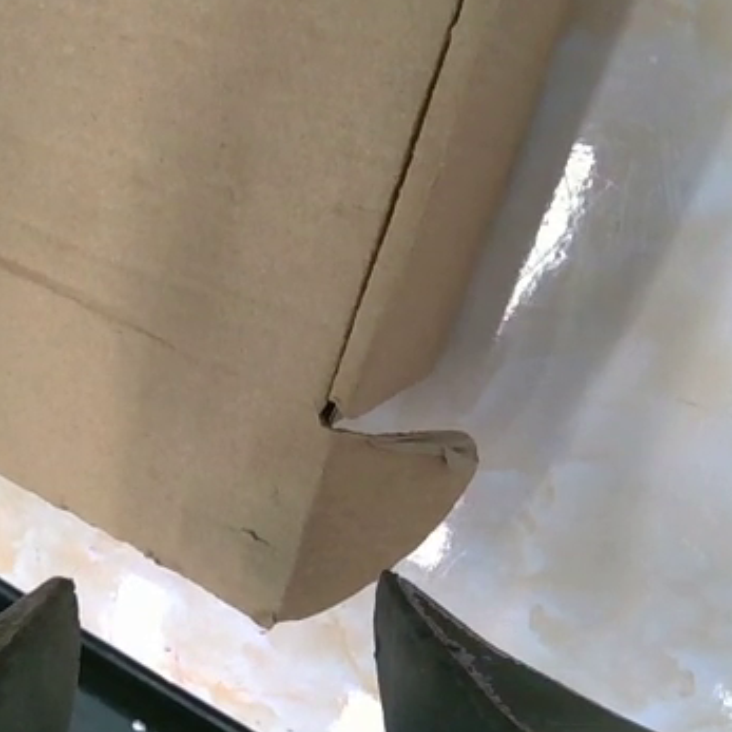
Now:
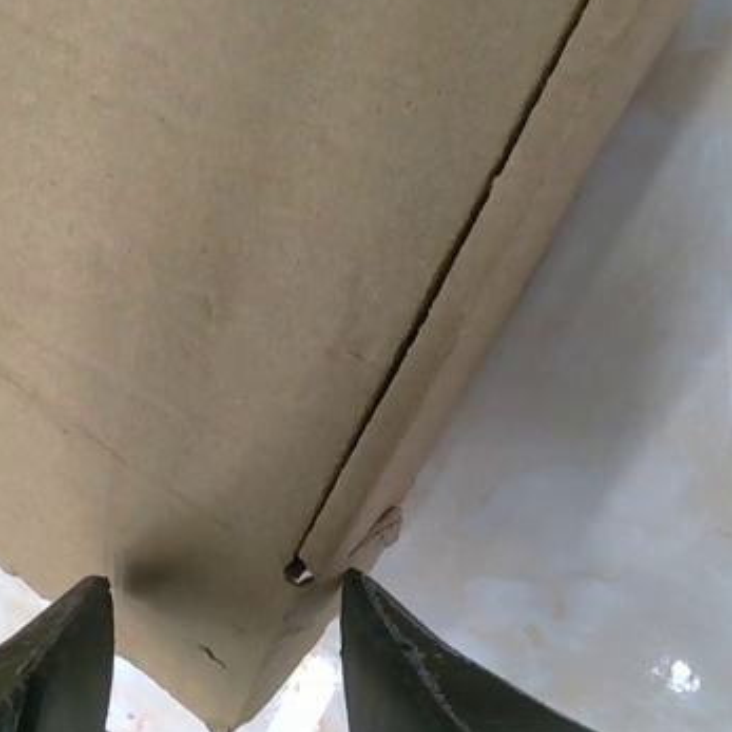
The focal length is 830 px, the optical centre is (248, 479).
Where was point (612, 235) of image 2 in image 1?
[565, 144]
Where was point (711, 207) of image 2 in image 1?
[647, 109]
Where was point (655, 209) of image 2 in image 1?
[599, 117]
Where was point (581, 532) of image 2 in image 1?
[561, 417]
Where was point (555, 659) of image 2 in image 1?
[549, 541]
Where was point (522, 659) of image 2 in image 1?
[519, 545]
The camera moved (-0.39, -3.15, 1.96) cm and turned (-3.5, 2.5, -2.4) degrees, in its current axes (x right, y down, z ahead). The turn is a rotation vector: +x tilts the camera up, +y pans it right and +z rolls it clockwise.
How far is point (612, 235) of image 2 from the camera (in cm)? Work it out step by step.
Match in image 1: (565, 144)
Lens distortion: small
Corrected for the turn = (565, 144) rotated by (3.5, -2.5, 2.4) degrees = (547, 103)
Shift in y = 103 - 235 = -132 px
Pixels from centre = 103 - 479 = -376 px
Depth = (focal length · move down - pixels from centre · move ahead) / shift = (830 · (-3.15) - (-376) · 1.96) / (-132) = (-2614.5 - (-736.96)) / (-132) = -1877.54 / (-132) = 14.2 cm
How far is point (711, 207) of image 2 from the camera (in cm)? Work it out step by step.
Match in image 1: (647, 109)
Lens distortion: small
Corrected for the turn = (647, 109) rotated by (3.5, -2.5, 2.4) degrees = (630, 72)
Shift in y = 72 - 207 = -135 px
Pixels from centre = 72 - 479 = -407 px
Depth = (focal length · move down - pixels from centre · move ahead) / shift = (830 · (-3.15) - (-407) · 1.96) / (-135) = (-2614.5 - (-797.72)) / (-135) = -1816.78 / (-135) = 13.5 cm
